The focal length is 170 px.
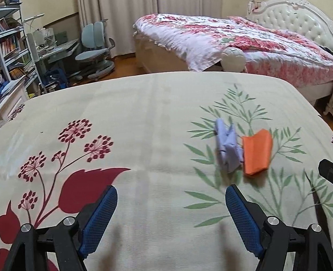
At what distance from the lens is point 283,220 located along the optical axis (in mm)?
108

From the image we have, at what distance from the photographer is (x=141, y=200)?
5.45 inches

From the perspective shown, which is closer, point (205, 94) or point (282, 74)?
point (205, 94)

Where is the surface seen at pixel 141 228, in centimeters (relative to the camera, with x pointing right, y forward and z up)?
(-2.1, 11.9, -7.5)

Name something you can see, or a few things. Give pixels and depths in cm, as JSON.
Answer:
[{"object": "floral cloth", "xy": [144, 137], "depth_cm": 19.8}]

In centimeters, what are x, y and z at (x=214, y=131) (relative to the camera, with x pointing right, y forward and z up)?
(5.9, 19.8, 0.5)

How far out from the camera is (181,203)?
5.27 inches

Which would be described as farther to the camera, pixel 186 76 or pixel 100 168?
pixel 186 76

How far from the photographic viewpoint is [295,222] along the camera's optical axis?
103 mm

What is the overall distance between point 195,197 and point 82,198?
0.359ft

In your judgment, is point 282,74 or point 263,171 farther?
point 282,74

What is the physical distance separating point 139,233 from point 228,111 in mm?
194

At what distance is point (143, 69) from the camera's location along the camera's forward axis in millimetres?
2037

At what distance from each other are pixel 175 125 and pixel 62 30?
288.8 cm

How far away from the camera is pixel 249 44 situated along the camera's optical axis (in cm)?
56.7

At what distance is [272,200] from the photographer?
125mm

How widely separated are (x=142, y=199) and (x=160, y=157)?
0.051 meters

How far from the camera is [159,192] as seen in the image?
144mm
